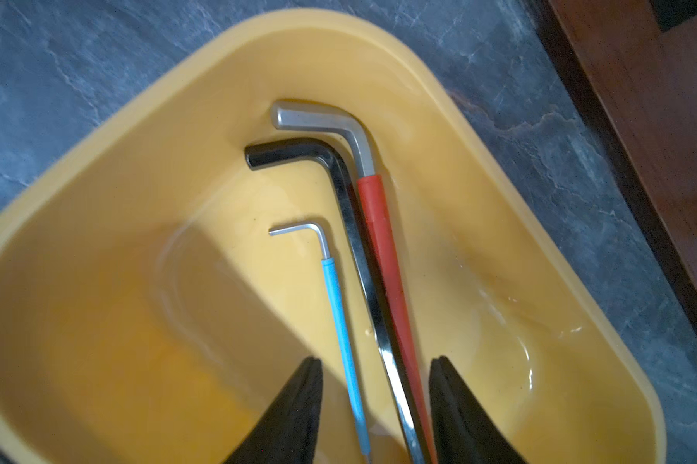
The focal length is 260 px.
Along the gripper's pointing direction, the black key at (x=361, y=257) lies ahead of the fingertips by 54 millimeters.
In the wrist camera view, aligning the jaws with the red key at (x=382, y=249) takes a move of 5 millimeters to the right and 17 millimeters up.
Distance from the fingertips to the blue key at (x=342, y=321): 52 millimeters.
